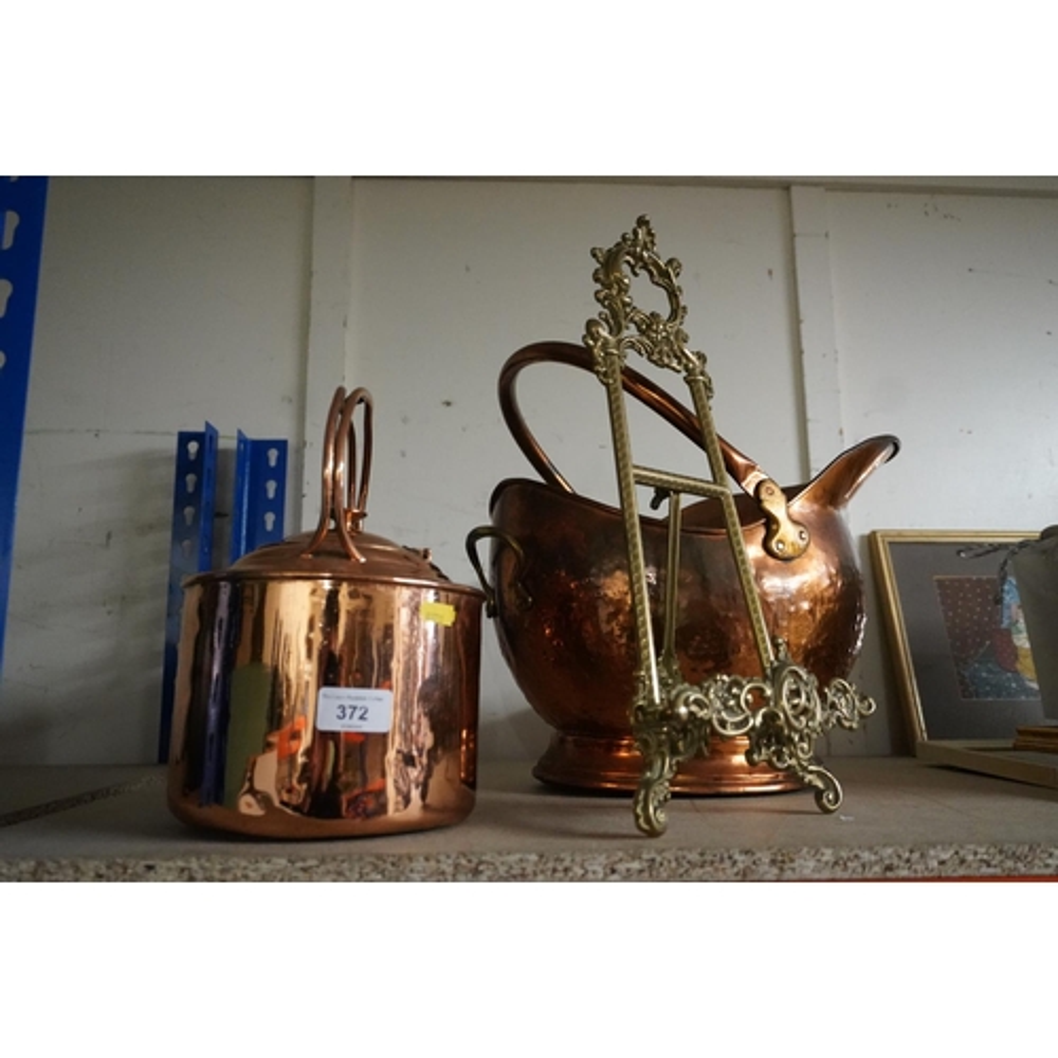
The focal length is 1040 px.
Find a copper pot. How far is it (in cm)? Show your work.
Position in the image: (326, 678)
Endpoints: (297, 834), (365, 390)
Apparent span = sqrt((365 - 297)^2 + (834 - 390)^2) = 449 px
True span ≈ 26.4 cm
Distance from the camera = focal length * true span / apparent span = 1040 * 26.4 / 449 = 61.1 cm
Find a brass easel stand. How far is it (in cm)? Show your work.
Position in the image: (661, 678)
Endpoints: (623, 238), (822, 809)
Apparent span = sqrt((822 - 623)^2 + (809 - 238)^2) = 605 px
True span ≈ 35.8 cm
Distance from the camera = focal length * true span / apparent span = 1040 * 35.8 / 605 = 61.5 cm
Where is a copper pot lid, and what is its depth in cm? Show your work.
Position in the image: (343, 521)
Endpoints: (335, 578), (360, 388)
Apparent span = sqrt((360 - 335)^2 + (578 - 388)^2) = 192 px
True span ≈ 11.9 cm
Distance from the camera = focal length * true span / apparent span = 1040 * 11.9 / 192 = 64.5 cm
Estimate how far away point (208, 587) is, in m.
0.632
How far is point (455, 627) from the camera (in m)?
0.659
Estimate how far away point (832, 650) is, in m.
0.743
